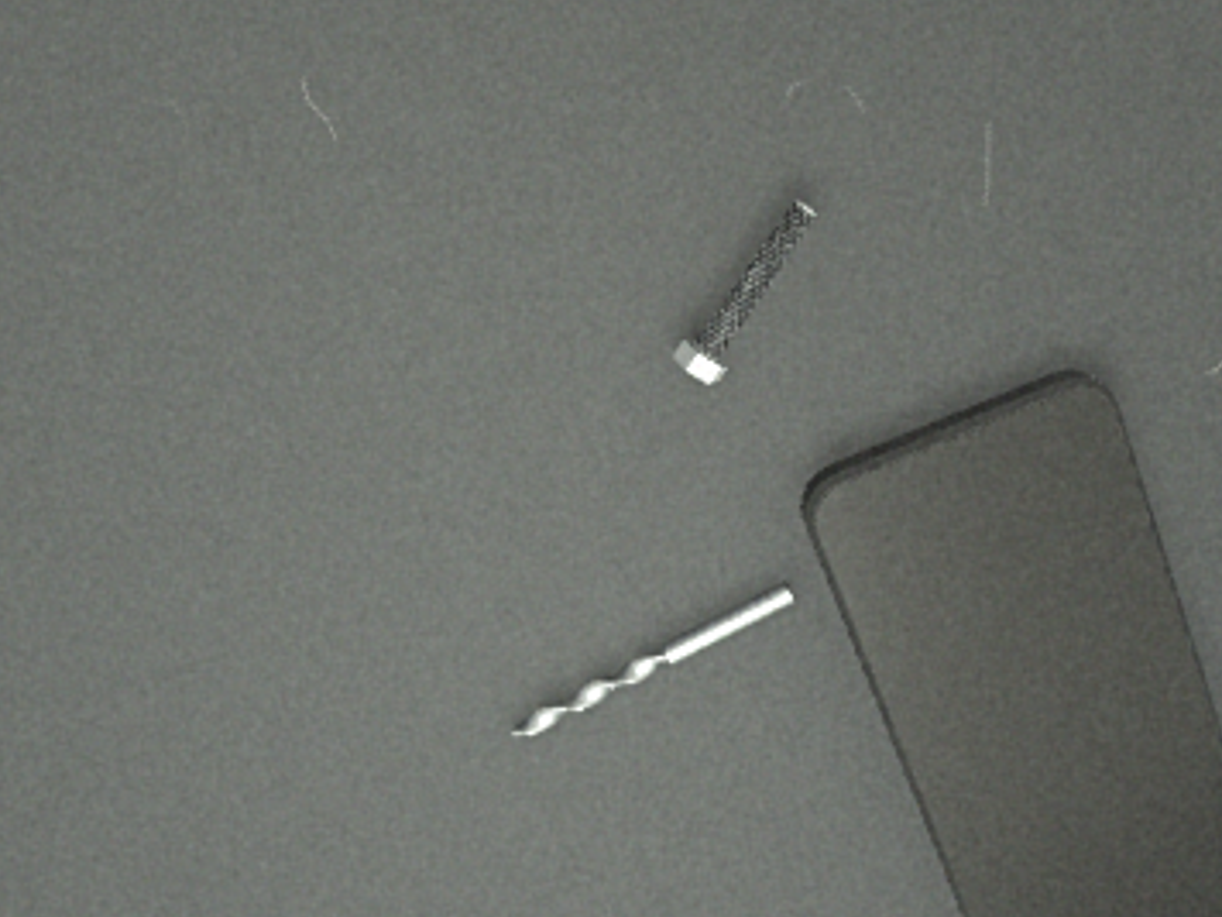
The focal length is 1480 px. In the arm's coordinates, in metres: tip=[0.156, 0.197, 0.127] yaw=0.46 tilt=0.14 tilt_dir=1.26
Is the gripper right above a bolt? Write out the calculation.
Bolt: pixel (743, 297)
Where the gripper would land: (594, 152)
Offset right in the picture ~ 0.030 m
Offset up in the picture ~ -0.027 m
Picture right, in the arm's axes = (cos(yaw), sin(yaw)) = (cos(0.46), sin(0.46)) = (0.896, 0.444)
Picture up, in the arm's axes = (-sin(yaw), cos(yaw)) = (-0.444, 0.896)
Move = offset right * picture right + offset up * picture up = 0.030 * (0.896, 0.444) + (-0.027) * (-0.444, 0.896) = (0.039, -0.011) m
Target = tip + move = (0.156, 0.197) + (0.039, -0.011) = (0.195, 0.186) m
Distance to move = sqrt(0.039**2 + (-0.011)**2) = 0.041 m
Lined up (within 0.02 m)? 0.041 >= 0.02, so no
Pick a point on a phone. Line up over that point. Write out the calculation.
Phone: pixel (1038, 674)
Where the gripper would land: (594, 152)
Offset right in the picture ~ 0.098 m
Offset up in the picture ~ -0.112 m
Picture right, in the arm's axes = (cos(yaw), sin(yaw)) = (cos(0.46), sin(0.46)) = (0.896, 0.444)
Picture up, in the arm's axes = (-sin(yaw), cos(yaw)) = (-0.444, 0.896)
Move = offset right * picture right + offset up * picture up = 0.098 * (0.896, 0.444) + (-0.112) * (-0.444, 0.896) = (0.138, -0.057) m
Target = tip + move = (0.156, 0.197) + (0.138, -0.057) = (0.294, 0.140) m
Distance to move = sqrt(0.138**2 + (-0.057)**2) = 0.149 m
Lined up before the move (within 0.02 m)? 0.149 >= 0.02, so no
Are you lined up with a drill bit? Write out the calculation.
Drill bit: pixel (671, 654)
Where the gripper would land: (594, 152)
Offset right in the picture ~ 0.017 m
Offset up in the picture ~ -0.107 m
Picture right, in the arm's axes = (cos(yaw), sin(yaw)) = (cos(0.46), sin(0.46)) = (0.896, 0.444)
Picture up, in the arm's axes = (-sin(yaw), cos(yaw)) = (-0.444, 0.896)
Move = offset right * picture right + offset up * picture up = 0.017 * (0.896, 0.444) + (-0.107) * (-0.444, 0.896) = (0.063, -0.088) m
Target = tip + move = (0.156, 0.197) + (0.063, -0.088) = (0.219, 0.109) m
Distance to move = sqrt(0.063**2 + (-0.088)**2) = 0.108 m
Lined up (within 0.02 m)? 0.108 >= 0.02, so no
